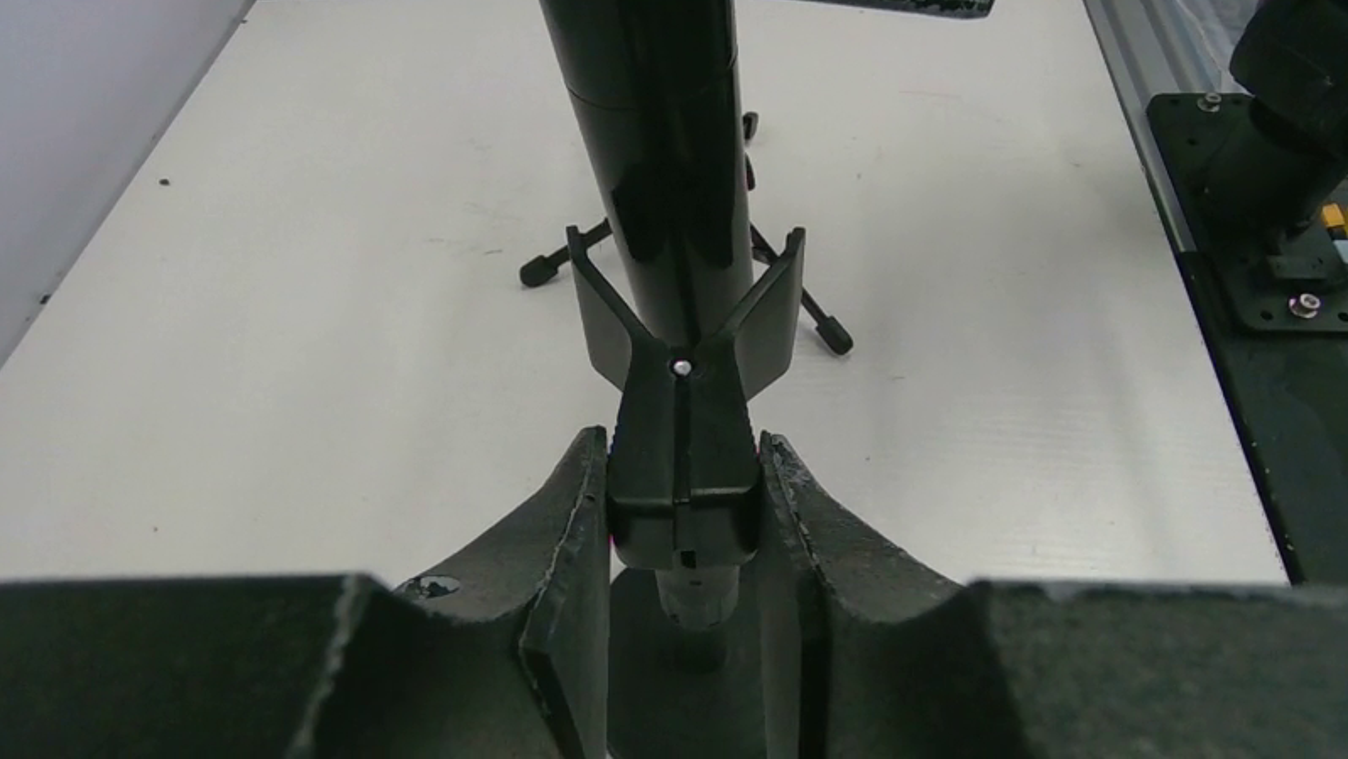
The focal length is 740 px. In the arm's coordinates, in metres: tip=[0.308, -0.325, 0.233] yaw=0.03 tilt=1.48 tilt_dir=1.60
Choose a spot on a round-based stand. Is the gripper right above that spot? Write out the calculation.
Round-based stand: at (683, 678)
Going straight down, the gripper lands at: (696, 450)
Error right in the image ≈ -0.019 m
Error up in the image ≈ -0.005 m
Image right, in the arm's axes = (cos(yaw), sin(yaw)) = (cos(0.03), sin(0.03)) = (1.000, 0.030)
Image up, in the arm's axes = (-sin(yaw), cos(yaw)) = (-0.030, 1.000)
Move = error right * image right + error up * image up = -0.019 * (1.000, 0.030) + (-0.005) * (-0.030, 1.000) = (-0.019, -0.006) m
New position = tip + move = (0.308, -0.325) + (-0.019, -0.006) = (0.289, -0.331) m
Distance to move = sqrt((-0.019)^2 + (-0.006)^2) = 0.01992 m
Lined up (within 0.02 m)? 0.01992 < 0.02, so yes
